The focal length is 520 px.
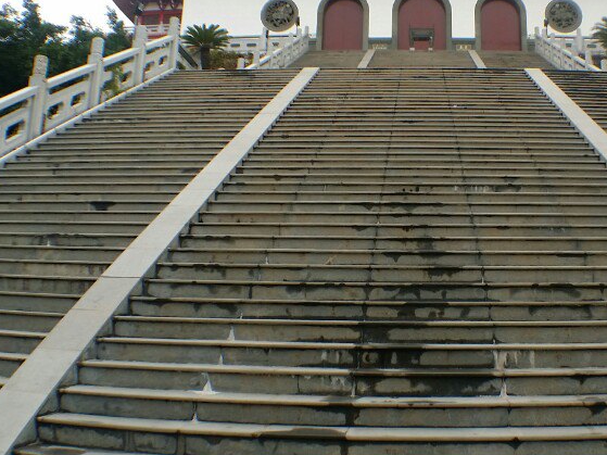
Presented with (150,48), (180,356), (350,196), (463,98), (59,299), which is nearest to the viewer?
(180,356)

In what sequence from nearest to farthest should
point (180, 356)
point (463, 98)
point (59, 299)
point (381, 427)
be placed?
1. point (381, 427)
2. point (180, 356)
3. point (59, 299)
4. point (463, 98)

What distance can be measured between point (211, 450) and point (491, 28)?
18828mm

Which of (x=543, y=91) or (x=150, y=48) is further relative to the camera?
(x=150, y=48)

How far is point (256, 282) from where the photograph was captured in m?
4.67

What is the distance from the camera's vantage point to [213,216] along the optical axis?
587cm

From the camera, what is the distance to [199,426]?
3.63 metres

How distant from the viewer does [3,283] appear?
5504mm

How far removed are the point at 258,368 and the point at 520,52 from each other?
1541 centimetres

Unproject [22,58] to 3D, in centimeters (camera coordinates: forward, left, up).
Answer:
(1567, 756, 473)

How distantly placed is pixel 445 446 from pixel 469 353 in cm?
77

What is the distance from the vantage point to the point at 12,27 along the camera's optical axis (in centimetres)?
1606

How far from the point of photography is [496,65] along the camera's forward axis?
43.9ft

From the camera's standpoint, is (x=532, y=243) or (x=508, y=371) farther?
(x=532, y=243)

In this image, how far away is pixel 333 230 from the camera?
5.39 metres

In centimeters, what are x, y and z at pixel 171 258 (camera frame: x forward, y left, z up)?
(527, 120, -28)

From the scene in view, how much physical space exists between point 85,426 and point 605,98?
9321 mm

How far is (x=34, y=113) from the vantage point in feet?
29.1

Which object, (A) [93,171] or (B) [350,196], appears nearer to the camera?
(B) [350,196]

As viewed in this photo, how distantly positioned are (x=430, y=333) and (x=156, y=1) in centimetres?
2422

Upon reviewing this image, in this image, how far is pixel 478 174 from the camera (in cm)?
617

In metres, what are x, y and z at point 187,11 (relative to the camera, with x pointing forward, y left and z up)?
(20.44, 4.28, 8.29)

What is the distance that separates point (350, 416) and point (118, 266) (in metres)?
2.67
